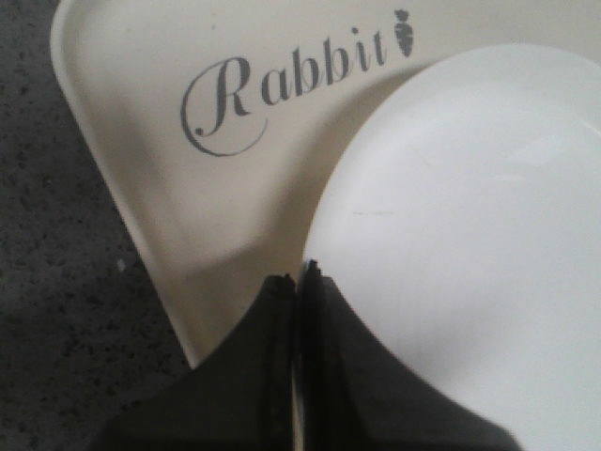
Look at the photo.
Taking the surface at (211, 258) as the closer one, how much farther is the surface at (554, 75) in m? Roughly 0.040 m.
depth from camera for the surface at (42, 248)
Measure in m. Roughly 0.134 m.
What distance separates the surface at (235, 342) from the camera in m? Roughly 0.088 m.
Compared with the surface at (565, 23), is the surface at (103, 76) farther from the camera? Nope.
